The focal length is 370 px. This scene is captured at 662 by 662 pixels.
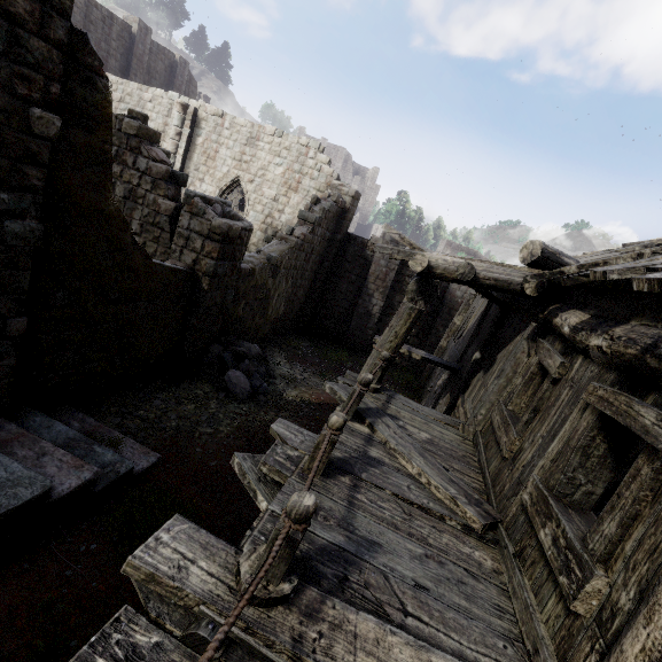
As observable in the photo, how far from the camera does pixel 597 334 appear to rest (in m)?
3.93

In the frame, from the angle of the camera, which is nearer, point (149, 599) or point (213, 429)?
point (149, 599)

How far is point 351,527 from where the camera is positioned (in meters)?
3.47

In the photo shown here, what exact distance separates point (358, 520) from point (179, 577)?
1715mm

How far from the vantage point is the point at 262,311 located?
1406cm

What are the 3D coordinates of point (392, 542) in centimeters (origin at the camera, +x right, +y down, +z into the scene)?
(59, 200, 346)

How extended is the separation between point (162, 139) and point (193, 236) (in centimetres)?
1489

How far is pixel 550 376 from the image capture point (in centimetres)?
479

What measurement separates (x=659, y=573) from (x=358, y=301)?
17718 millimetres

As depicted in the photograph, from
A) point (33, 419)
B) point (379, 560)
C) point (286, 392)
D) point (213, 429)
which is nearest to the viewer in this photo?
point (379, 560)

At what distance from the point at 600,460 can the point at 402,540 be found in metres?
1.98

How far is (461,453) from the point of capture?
18.8ft

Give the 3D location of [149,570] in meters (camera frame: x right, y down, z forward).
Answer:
(-1.22, 1.61, 2.47)

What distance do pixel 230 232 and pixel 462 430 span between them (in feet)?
23.1

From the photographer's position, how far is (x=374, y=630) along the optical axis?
2.52 metres

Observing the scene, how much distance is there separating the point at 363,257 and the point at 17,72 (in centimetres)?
1601

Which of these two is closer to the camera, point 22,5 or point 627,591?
point 627,591

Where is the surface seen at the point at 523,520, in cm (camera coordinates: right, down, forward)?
(198, 194, 375)

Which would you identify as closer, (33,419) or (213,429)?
(33,419)

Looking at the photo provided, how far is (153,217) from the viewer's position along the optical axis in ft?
32.8

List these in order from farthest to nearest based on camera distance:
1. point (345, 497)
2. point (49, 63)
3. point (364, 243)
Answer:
1. point (364, 243)
2. point (49, 63)
3. point (345, 497)

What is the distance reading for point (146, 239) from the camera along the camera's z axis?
33.3 feet

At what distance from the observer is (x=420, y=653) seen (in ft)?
8.01
